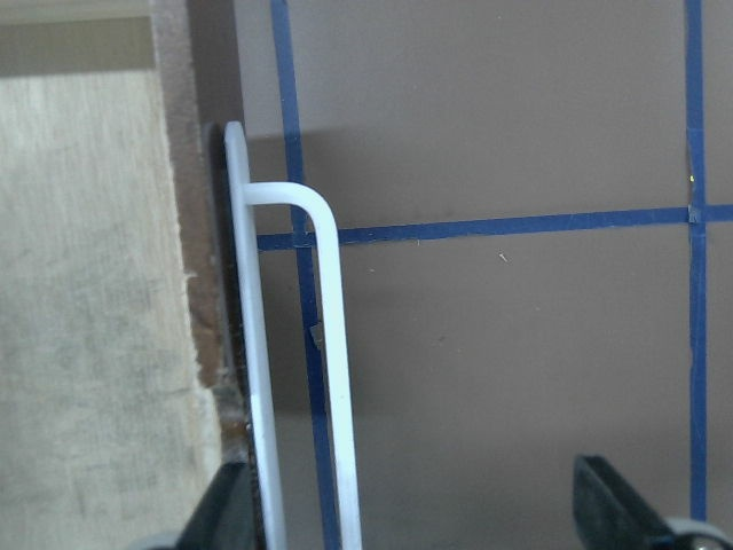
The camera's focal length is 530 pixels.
Could you estimate how far the surface at 63,48 is from the camera? Roughly is fine.
Estimated at 23 cm.

the surface at 242,304 further than 22 cm from cam
nope

Estimate the distance from the camera to the surface at 707,495. Roughly is fine.
It's roughly 36 cm from the lens.

What's the z-distance of the surface at 601,390 from the camera? Roughly is fine.
That's 35 cm.

